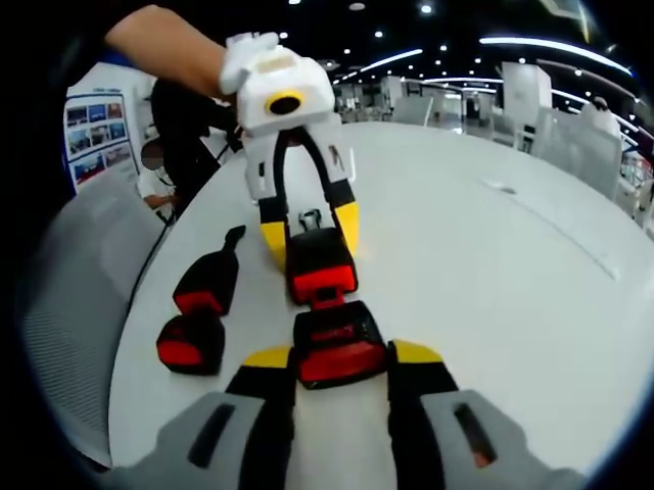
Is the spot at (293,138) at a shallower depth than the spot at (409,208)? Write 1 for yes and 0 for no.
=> 1
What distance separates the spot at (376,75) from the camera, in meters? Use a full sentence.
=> Seen from the camera, the spot at (376,75) lies at a depth of 4.414 meters.
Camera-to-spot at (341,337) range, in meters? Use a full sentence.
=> The photo places the spot at (341,337) at a depth of 0.107 meters.
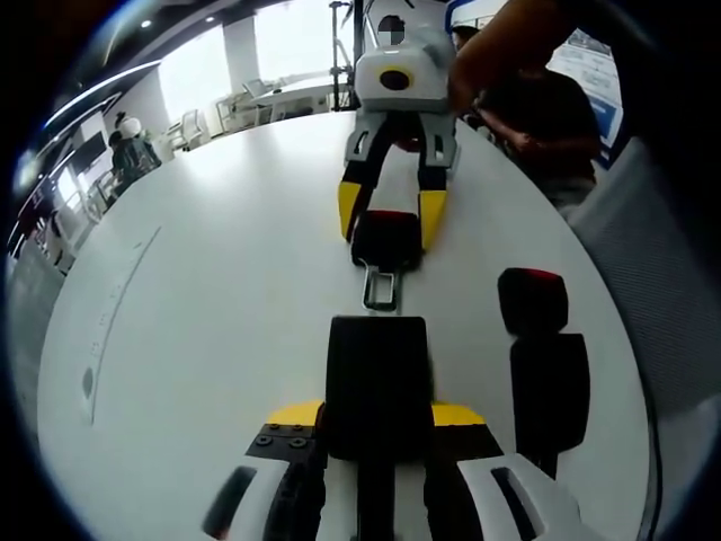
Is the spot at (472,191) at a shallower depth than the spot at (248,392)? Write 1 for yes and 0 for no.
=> 0
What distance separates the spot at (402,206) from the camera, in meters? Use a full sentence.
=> Seen from the camera, the spot at (402,206) lies at a depth of 0.227 meters.
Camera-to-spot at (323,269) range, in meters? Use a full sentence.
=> The photo places the spot at (323,269) at a depth of 0.182 meters.
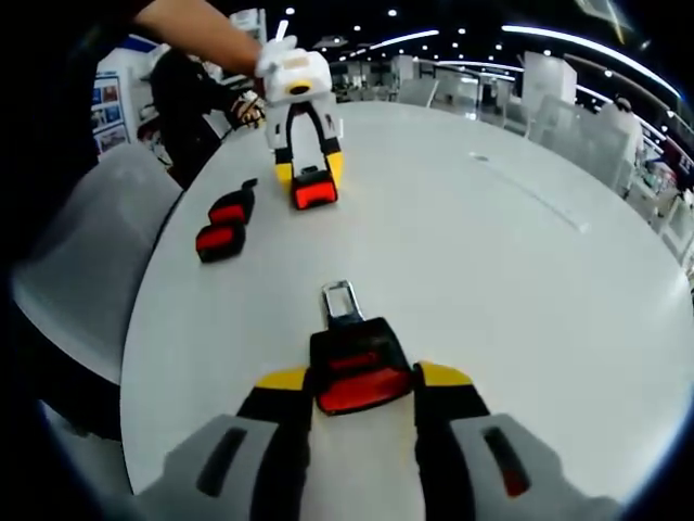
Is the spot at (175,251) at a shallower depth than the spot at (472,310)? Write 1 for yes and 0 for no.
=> 0
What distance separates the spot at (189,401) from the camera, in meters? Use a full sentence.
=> Seen from the camera, the spot at (189,401) lies at a depth of 0.110 meters.
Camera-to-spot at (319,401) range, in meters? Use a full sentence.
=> The photo places the spot at (319,401) at a depth of 0.098 meters.
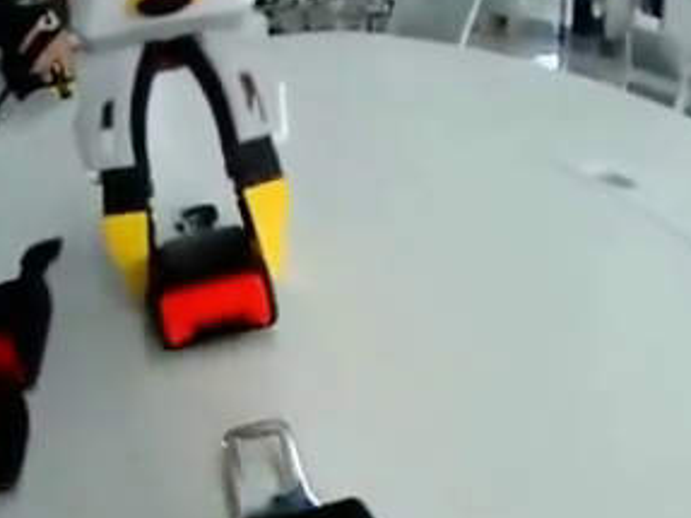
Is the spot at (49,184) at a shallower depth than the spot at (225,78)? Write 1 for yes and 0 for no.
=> 0
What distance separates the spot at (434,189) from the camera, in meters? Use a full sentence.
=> Seen from the camera, the spot at (434,189) lies at a depth of 0.364 meters.
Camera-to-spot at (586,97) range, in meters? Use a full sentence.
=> The photo places the spot at (586,97) at a depth of 0.767 meters.
